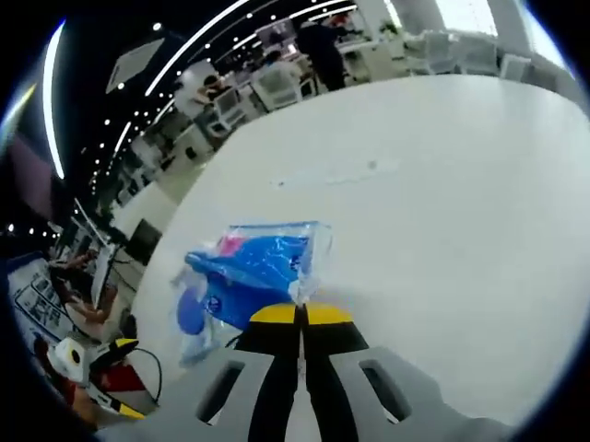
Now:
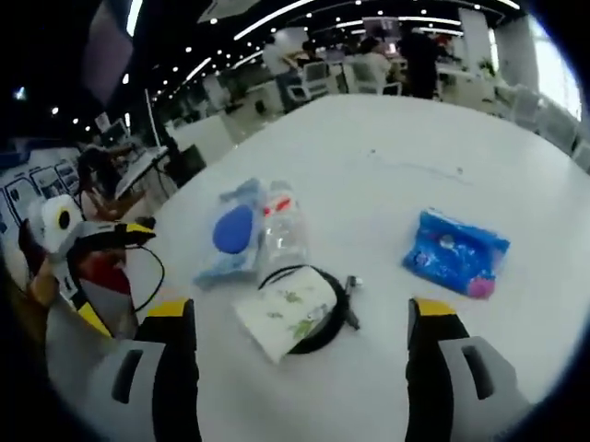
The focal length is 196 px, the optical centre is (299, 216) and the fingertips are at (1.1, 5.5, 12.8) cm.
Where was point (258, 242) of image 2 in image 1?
[209, 319]
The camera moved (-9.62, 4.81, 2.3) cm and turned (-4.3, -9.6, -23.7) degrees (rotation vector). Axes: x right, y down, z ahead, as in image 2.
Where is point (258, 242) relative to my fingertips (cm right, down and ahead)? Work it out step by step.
Match in image 1: (209, 319)
Lens distortion: too large to triangulate
Estimated depth ~ 28.4 cm
Right of the camera ~ -6.1 cm
Down from the camera ~ 3.8 cm
Offset = (right, down, depth) - fingertips = (-6.1, 3.8, 28.4) - (1.1, 5.5, 12.8) = (-7.2, -1.7, 15.6) cm
Would the fingertips close on that exact spot? no
